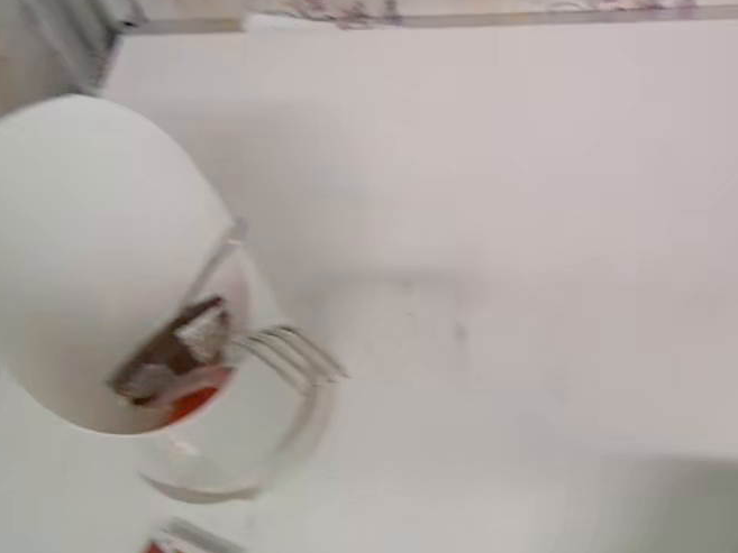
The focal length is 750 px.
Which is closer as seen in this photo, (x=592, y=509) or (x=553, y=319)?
(x=592, y=509)

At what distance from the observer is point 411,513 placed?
0.40 meters

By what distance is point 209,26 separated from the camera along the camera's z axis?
2.193ft

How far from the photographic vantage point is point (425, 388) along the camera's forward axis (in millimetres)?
437

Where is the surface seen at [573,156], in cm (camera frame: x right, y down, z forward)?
(14.2, -7.5, 51.0)

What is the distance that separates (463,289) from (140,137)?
0.662 feet

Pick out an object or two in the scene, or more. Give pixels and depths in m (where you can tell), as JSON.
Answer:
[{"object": "clear glass", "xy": [231, 442]}, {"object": "fork", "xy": [288, 350], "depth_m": 0.382}]

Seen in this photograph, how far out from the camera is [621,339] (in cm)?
42.4

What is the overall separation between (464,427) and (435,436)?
17 mm

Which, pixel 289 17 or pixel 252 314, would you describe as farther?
pixel 289 17

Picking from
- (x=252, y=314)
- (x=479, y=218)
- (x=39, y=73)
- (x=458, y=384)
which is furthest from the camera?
(x=39, y=73)

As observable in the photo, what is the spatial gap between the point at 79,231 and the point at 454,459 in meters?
0.21

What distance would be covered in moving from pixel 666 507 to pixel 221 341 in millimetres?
237

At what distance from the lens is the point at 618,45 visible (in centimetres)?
56.0

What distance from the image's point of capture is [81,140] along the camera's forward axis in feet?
1.21

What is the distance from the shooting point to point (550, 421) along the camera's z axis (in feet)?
1.34

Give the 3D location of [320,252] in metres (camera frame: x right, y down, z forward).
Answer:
(-0.028, -0.012, 0.514)

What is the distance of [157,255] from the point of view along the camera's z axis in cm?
39.5
